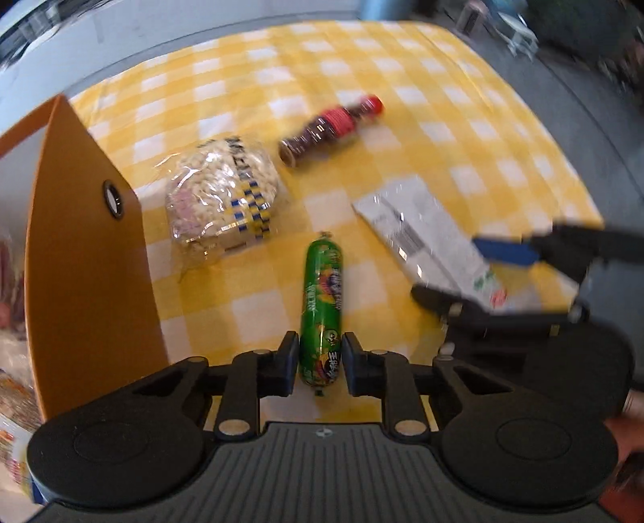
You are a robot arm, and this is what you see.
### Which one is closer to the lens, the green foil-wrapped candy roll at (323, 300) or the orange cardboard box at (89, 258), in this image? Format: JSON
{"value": "orange cardboard box"}

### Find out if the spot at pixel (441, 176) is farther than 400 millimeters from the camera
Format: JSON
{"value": false}

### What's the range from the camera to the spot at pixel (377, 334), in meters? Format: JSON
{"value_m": 0.183}

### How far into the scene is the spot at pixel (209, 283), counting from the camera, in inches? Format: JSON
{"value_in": 7.3}

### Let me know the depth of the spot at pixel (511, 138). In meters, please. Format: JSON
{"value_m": 0.260}

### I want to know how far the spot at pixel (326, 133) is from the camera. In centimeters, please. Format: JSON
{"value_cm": 20.6}

